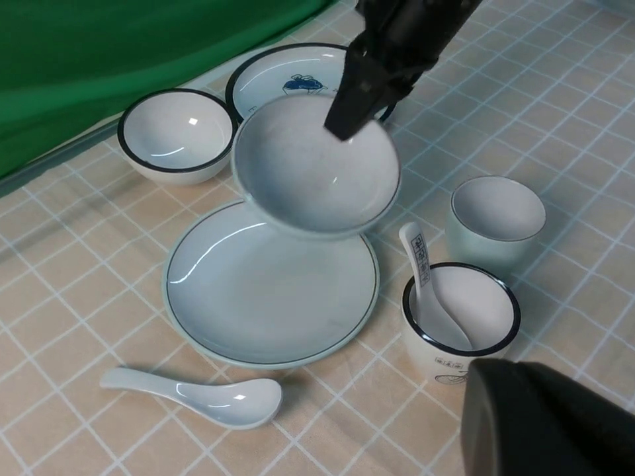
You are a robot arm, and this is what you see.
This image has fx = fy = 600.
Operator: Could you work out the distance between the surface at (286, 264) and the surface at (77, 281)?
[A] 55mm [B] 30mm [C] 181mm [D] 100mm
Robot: [C] 181mm
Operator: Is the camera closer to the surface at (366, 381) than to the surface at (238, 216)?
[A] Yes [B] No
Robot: [A] Yes
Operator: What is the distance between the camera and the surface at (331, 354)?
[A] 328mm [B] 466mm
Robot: [B] 466mm
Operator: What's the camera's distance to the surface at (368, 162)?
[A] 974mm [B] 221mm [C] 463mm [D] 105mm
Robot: [C] 463mm
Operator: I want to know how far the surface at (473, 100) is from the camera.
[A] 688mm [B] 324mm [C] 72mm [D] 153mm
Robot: [A] 688mm
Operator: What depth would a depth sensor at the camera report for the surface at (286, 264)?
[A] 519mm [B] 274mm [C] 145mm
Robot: [A] 519mm
